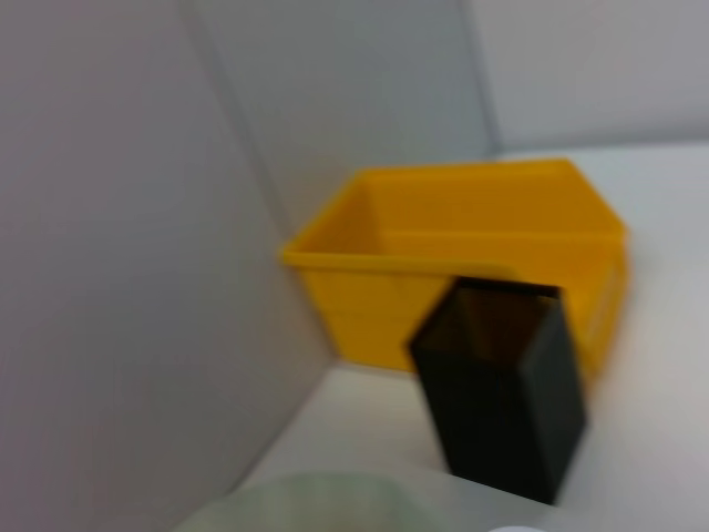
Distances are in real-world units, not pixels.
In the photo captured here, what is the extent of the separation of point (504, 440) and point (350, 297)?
0.552 feet

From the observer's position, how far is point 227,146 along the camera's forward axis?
0.47 meters

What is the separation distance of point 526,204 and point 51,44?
1.143 ft

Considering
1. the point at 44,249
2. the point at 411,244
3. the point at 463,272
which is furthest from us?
the point at 411,244

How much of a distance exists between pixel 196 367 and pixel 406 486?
160 millimetres

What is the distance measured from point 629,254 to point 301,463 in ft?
1.08

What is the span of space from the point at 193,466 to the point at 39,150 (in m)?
0.23

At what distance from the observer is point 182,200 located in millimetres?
439

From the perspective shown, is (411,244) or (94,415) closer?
(94,415)

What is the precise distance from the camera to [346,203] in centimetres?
57.0

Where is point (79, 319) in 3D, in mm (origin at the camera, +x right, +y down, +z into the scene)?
(-151, 29, 383)

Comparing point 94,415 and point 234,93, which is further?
point 234,93

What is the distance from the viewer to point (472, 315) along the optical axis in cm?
43.4

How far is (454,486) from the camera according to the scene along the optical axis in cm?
43.5

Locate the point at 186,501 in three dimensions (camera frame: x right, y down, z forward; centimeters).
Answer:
(-10.6, 15.5, 45.3)

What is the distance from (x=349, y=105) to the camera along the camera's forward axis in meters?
0.59

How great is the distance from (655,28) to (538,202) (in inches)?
12.18

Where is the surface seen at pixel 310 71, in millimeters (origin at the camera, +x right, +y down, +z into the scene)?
(-29, -159, 544)

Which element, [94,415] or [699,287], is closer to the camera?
[94,415]

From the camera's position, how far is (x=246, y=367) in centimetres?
49.3

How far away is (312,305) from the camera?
0.55 metres

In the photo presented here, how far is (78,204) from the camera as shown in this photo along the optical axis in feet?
1.25

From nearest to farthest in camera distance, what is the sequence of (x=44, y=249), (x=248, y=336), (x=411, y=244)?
1. (x=44, y=249)
2. (x=248, y=336)
3. (x=411, y=244)
